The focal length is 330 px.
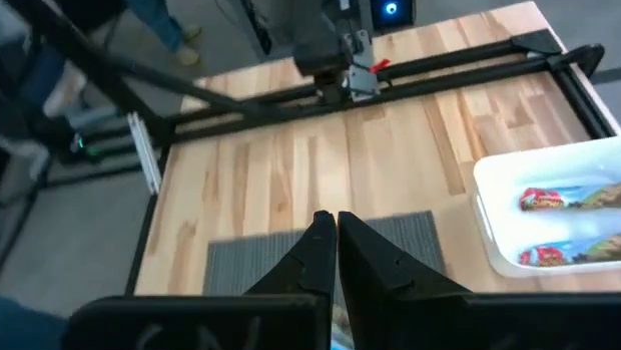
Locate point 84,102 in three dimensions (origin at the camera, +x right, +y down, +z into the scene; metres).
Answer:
(-1.594, -0.508, 2.272)

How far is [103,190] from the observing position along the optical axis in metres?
1.89

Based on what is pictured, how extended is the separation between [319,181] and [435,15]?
5.989 ft

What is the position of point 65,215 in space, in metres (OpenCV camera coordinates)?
(-1.417, 0.232, 1.865)

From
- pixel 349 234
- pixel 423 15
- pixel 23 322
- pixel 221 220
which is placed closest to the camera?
pixel 349 234

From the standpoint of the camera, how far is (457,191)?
0.48 metres

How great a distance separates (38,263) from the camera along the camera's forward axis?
5.661 feet

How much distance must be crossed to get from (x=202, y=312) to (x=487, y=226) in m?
0.42

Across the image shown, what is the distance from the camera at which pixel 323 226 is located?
9.2 centimetres

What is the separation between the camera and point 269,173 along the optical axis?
1.914 feet

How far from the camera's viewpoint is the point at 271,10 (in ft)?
7.38

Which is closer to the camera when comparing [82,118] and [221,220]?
[221,220]

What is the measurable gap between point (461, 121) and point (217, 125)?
0.45 metres

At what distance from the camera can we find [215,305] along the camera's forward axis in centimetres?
3.4

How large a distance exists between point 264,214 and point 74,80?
250.5cm

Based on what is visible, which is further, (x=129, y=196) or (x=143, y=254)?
(x=129, y=196)

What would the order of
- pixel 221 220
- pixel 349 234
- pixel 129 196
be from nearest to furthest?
pixel 349 234 → pixel 221 220 → pixel 129 196

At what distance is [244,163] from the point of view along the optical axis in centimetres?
61.0

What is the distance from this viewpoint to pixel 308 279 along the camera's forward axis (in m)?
0.06

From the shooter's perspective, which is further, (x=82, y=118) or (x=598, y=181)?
(x=82, y=118)

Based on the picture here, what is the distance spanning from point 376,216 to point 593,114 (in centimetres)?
34.6

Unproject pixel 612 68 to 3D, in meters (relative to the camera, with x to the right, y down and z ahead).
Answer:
(1.367, -0.480, 1.459)

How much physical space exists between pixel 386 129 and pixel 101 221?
1781 millimetres
